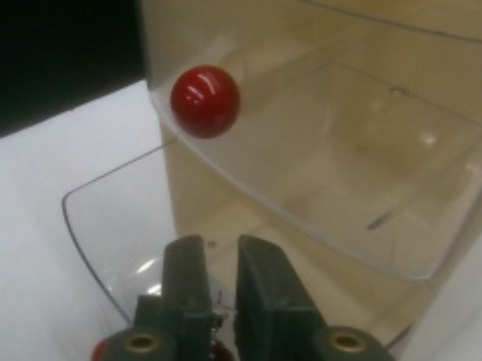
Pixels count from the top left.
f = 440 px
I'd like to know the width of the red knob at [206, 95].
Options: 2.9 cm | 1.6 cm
1.6 cm
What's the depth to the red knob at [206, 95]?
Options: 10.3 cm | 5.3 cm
10.3 cm
